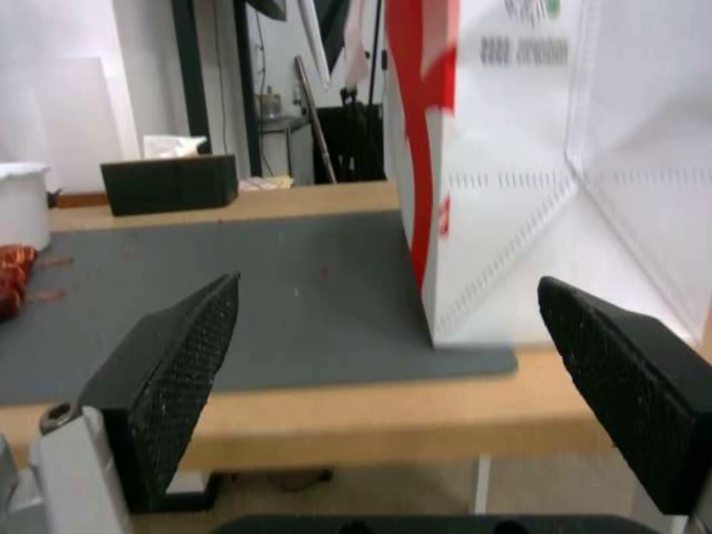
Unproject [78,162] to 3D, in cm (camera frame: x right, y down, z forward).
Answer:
(-62.2, -18.1, 79.5)

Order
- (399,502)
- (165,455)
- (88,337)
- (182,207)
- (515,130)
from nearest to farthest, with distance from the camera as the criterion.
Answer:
(165,455)
(515,130)
(88,337)
(182,207)
(399,502)

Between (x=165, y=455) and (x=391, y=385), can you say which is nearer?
(x=165, y=455)

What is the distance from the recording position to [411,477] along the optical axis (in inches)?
46.59

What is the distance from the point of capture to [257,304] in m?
0.356

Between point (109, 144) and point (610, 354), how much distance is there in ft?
3.125

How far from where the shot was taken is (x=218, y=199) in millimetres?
709

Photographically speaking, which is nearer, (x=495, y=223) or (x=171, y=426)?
(x=171, y=426)

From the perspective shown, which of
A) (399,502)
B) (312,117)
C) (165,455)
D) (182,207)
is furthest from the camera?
(312,117)

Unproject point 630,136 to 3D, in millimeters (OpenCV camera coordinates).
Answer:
(179, -65, 233)

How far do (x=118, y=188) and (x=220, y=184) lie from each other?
7.53 inches

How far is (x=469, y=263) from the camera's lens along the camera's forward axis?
0.830 ft

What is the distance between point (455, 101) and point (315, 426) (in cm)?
17.5

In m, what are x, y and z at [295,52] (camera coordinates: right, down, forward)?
(-0.456, -1.215, 2.666)

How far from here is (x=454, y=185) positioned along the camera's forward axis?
0.786 ft

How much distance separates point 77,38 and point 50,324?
655mm

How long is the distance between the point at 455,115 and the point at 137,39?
884 mm

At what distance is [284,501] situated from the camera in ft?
3.724

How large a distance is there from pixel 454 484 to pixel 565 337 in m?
1.194

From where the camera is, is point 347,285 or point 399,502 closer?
point 347,285

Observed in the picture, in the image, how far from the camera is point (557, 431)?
8.35 inches

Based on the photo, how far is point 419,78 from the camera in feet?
0.876

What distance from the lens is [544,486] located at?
1.127m
